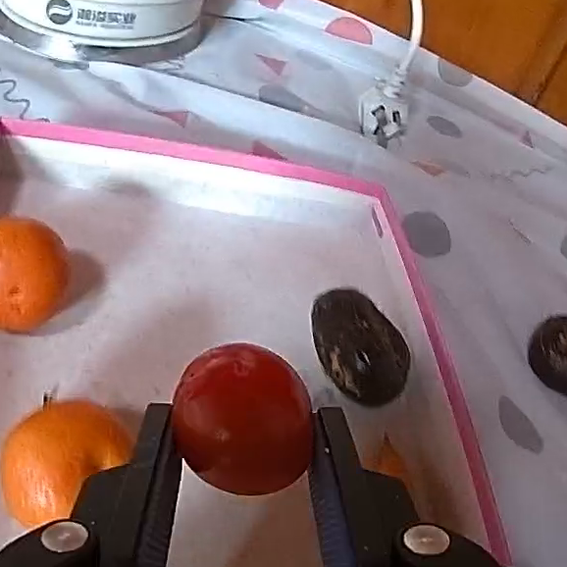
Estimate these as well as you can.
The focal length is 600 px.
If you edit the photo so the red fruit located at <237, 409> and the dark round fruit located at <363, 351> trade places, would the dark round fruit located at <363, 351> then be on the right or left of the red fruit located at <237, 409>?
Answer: left
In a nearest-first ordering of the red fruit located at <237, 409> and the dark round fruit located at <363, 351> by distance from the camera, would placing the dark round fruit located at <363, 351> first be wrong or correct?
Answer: wrong
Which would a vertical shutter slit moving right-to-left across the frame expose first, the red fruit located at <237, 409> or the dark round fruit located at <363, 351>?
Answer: the dark round fruit
